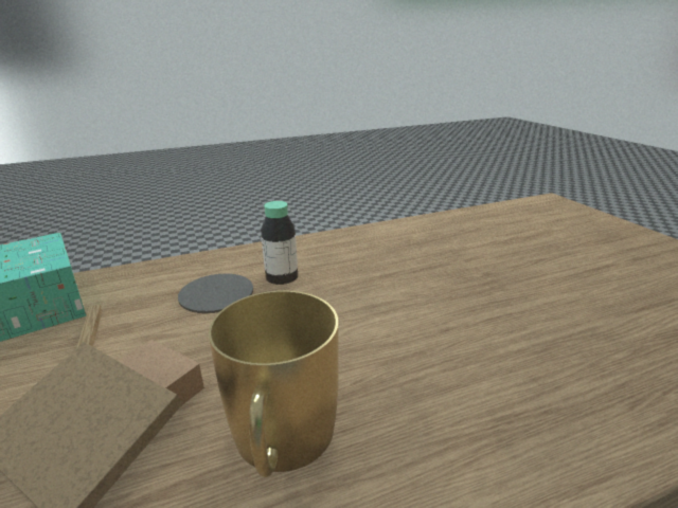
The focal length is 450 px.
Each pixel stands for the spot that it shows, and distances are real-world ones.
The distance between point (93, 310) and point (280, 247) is 24cm.
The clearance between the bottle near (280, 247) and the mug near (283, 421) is 21cm.
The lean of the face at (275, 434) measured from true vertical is 3 degrees.
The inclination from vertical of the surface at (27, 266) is 90 degrees.
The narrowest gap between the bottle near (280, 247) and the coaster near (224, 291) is 2cm.
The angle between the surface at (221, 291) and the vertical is 90 degrees.
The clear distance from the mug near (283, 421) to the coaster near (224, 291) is 17cm.
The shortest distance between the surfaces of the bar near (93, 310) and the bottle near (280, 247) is 21cm.
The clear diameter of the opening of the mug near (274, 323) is 9cm.
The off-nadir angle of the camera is 64 degrees.
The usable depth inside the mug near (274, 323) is 11cm.
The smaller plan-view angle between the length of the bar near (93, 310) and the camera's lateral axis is 71 degrees.
